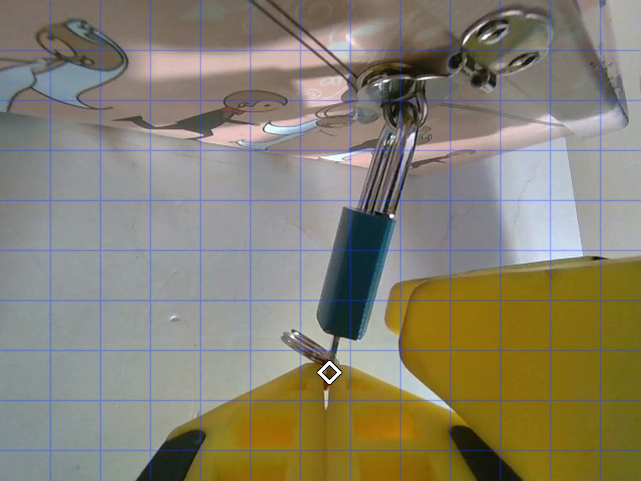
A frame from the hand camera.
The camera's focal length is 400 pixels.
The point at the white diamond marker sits 0.9 cm from the gripper's fingertips.
